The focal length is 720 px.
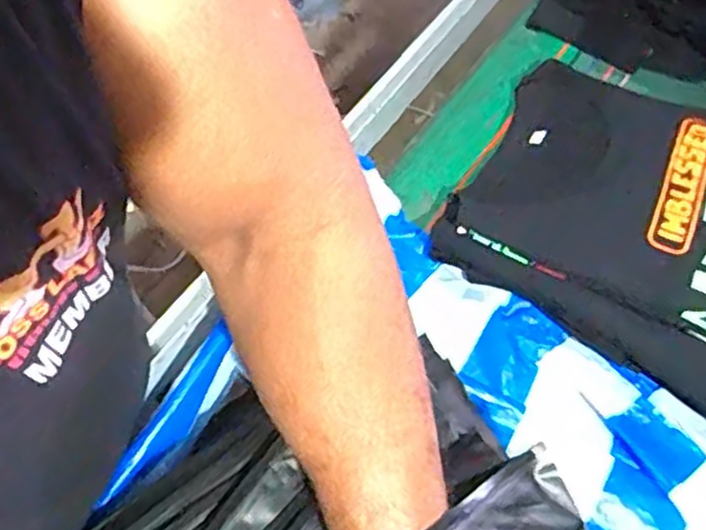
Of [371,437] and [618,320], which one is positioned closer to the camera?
[371,437]

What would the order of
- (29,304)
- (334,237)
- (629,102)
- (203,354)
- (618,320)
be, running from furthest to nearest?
(629,102) > (618,320) > (203,354) > (334,237) > (29,304)

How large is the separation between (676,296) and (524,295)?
101 mm

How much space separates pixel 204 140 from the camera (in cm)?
27.8

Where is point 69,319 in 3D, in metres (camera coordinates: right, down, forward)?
(-0.118, 0.023, 0.294)

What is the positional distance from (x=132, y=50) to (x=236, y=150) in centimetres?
5.7

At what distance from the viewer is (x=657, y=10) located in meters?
0.64

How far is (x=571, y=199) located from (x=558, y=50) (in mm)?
189

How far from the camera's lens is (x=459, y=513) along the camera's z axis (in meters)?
0.37

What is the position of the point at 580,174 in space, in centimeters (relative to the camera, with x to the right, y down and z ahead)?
(17.9, -7.1, 57.4)

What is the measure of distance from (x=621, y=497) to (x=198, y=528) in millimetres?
276

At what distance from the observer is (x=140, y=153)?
277 mm

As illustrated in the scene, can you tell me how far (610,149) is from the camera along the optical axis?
0.59 meters

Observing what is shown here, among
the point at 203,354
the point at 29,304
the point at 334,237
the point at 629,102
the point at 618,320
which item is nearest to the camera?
the point at 29,304

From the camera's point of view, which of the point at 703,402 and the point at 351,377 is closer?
the point at 351,377

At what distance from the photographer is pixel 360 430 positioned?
0.34m

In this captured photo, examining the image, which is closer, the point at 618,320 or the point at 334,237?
the point at 334,237

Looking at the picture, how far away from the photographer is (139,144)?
0.27 metres

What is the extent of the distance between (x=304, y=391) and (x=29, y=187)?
0.546 ft

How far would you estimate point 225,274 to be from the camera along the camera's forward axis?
0.36 metres

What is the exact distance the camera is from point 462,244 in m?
0.53

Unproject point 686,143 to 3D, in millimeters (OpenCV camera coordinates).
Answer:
(263, -96, 581)

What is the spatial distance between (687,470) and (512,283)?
0.558 ft
